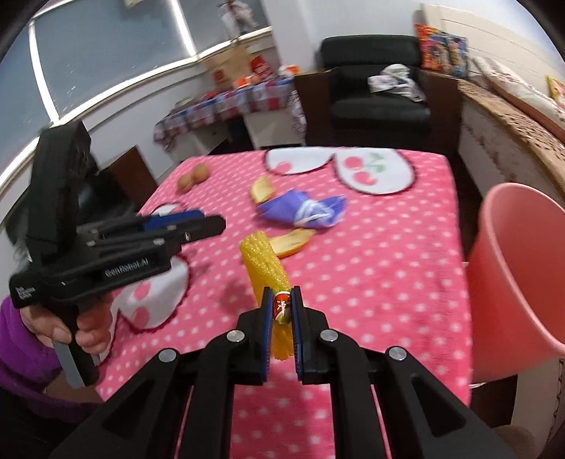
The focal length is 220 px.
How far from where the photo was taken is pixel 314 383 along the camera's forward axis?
65 mm

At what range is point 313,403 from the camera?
4.54 inches

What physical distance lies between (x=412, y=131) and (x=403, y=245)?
3.558 feet

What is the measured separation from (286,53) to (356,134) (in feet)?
3.265

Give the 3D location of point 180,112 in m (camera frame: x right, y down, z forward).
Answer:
(-0.778, -0.903, 1.401)

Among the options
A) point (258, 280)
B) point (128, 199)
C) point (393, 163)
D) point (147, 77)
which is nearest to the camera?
point (258, 280)

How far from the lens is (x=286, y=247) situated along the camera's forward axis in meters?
0.216

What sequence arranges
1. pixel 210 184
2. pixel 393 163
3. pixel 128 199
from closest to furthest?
pixel 393 163, pixel 210 184, pixel 128 199

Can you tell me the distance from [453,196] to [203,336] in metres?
0.331

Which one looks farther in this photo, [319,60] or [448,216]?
[319,60]

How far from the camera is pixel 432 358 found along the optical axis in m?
0.109

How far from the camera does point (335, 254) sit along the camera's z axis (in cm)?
20.8

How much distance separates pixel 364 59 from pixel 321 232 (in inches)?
61.32

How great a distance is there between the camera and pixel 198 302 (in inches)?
8.04

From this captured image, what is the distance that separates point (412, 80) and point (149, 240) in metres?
1.527

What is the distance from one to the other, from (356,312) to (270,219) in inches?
5.98

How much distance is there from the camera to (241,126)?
1892 mm

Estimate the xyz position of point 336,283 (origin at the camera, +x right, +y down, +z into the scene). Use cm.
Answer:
(4.7, 4.7, 18.5)

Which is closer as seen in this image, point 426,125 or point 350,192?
point 350,192

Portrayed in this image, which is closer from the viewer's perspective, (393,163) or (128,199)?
(393,163)

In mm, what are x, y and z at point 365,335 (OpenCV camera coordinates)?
(63, 79, 145)

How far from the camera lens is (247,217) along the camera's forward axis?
0.923 feet

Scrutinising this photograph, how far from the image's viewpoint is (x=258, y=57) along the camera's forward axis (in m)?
1.489
